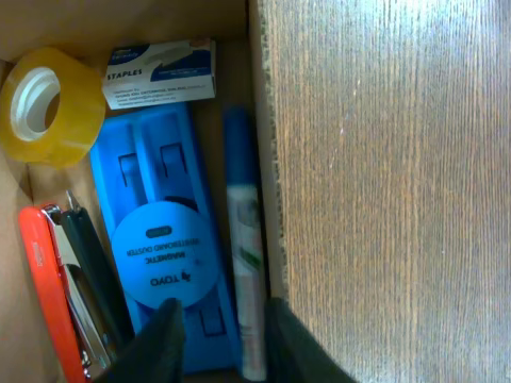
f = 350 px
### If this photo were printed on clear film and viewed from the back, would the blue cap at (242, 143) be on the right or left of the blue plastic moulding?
left

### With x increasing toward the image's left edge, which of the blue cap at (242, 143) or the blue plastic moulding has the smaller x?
the blue cap

